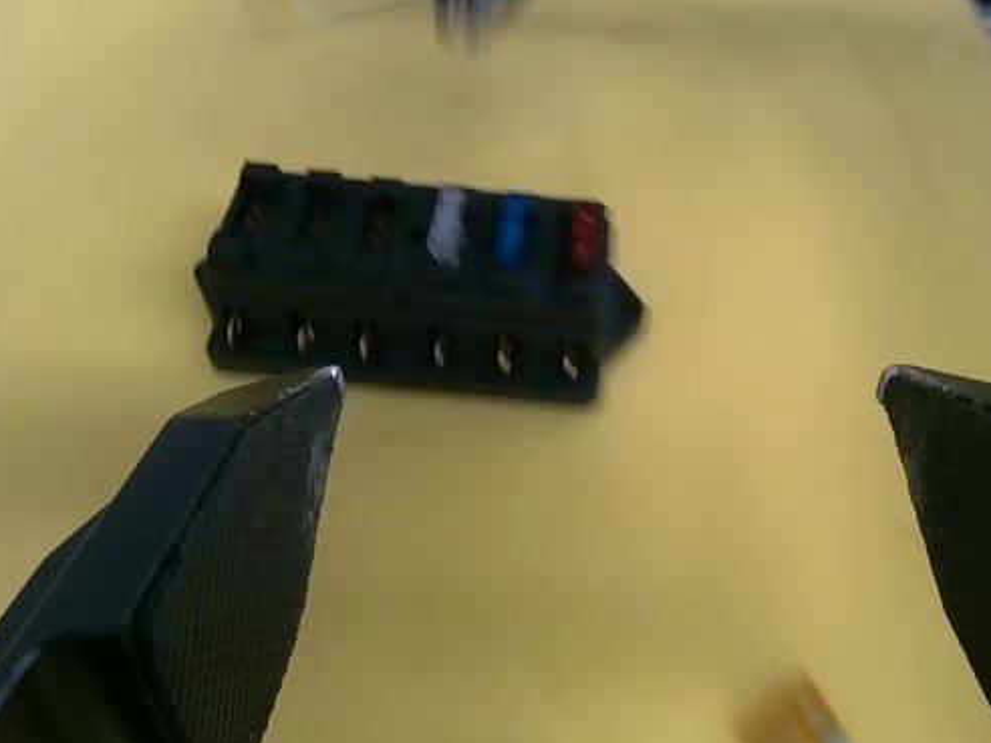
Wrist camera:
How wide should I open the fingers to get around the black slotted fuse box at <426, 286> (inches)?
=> That'd be about 1.8 in.
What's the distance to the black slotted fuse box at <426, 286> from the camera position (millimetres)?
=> 172 mm, roughly.
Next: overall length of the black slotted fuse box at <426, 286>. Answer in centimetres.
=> 10.4 cm or so.
